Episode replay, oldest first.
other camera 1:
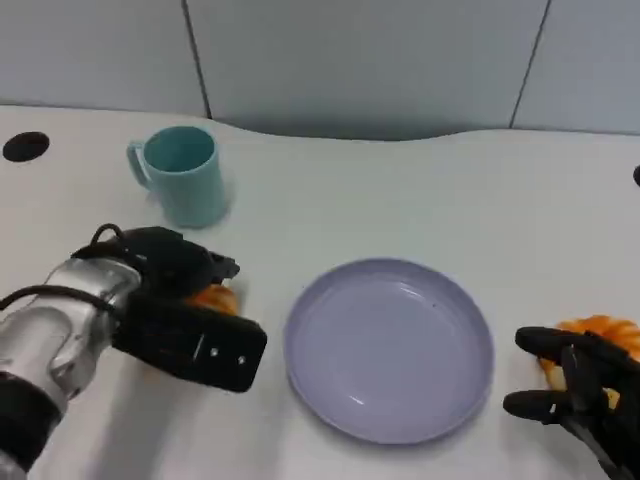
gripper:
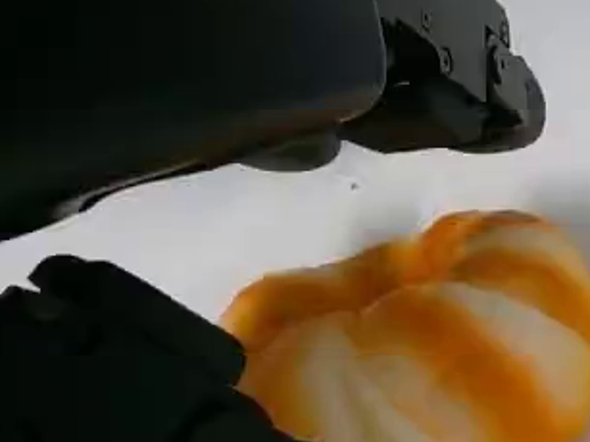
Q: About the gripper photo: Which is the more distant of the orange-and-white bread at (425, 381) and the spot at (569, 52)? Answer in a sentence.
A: Between the spot at (569, 52) and the orange-and-white bread at (425, 381), the one that lies farther from the camera is the spot at (569, 52).
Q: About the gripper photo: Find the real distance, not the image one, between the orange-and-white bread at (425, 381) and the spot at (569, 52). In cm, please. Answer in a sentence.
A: The orange-and-white bread at (425, 381) and the spot at (569, 52) are 15.6 centimeters apart.
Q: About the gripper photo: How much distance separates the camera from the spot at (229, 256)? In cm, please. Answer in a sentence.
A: In camera coordinates, the spot at (229, 256) has a depth of 29.0 centimeters.
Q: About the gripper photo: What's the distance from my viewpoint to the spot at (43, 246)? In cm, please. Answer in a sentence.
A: The distance from the camera to the spot at (43, 246) comes out to 39.5 centimeters.
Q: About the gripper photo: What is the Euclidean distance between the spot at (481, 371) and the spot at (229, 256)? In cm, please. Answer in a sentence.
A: distance from the spot at (481, 371) to the spot at (229, 256) is roughly 16.0 centimeters
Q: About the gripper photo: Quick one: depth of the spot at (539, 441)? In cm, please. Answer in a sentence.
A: The spot at (539, 441) is at a depth of 14.4 centimeters.
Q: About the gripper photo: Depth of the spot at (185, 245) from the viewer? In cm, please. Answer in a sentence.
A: Seen from the camera, the spot at (185, 245) lies at a depth of 31.6 centimeters.
